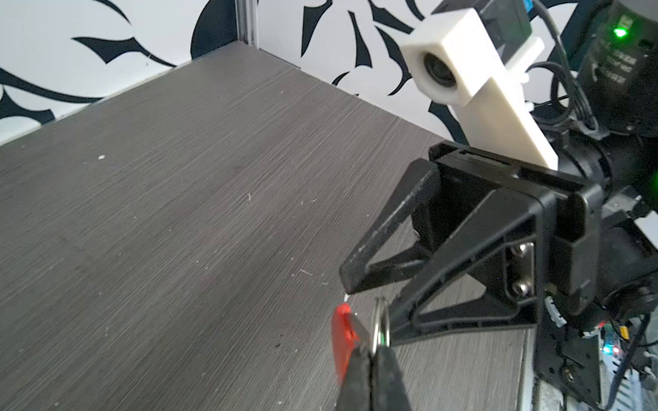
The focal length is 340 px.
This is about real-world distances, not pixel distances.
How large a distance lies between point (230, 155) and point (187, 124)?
101 millimetres

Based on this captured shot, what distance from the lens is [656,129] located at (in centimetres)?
15.7

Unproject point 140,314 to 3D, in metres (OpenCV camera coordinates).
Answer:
(-0.189, 0.101, 0.379)

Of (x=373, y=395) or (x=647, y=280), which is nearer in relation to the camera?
(x=373, y=395)

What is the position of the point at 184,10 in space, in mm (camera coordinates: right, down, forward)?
(-279, -362, 671)

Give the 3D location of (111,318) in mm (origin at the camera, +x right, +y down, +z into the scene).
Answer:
(-213, 103, 374)

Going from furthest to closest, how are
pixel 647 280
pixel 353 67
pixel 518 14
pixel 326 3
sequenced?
pixel 353 67, pixel 326 3, pixel 647 280, pixel 518 14

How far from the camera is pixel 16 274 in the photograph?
0.396 meters

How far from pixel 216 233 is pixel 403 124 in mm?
395

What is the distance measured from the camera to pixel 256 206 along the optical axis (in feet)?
1.574

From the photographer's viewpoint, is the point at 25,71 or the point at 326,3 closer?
the point at 25,71

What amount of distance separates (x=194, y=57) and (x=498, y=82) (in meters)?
0.751

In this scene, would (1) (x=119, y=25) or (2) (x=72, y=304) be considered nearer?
(2) (x=72, y=304)

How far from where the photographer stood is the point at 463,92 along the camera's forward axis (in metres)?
0.130

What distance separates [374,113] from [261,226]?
33.2 cm

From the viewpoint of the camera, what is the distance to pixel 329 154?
0.563 m

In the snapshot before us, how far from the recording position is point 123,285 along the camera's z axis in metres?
0.397

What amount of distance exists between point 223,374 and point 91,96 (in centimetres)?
50.7

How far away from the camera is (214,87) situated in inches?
25.82

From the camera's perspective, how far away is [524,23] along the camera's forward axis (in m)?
0.126

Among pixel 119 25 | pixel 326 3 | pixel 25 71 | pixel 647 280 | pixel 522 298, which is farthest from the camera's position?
pixel 326 3

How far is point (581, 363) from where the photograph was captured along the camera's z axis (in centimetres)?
36.6

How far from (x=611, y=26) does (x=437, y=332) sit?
6.62 inches
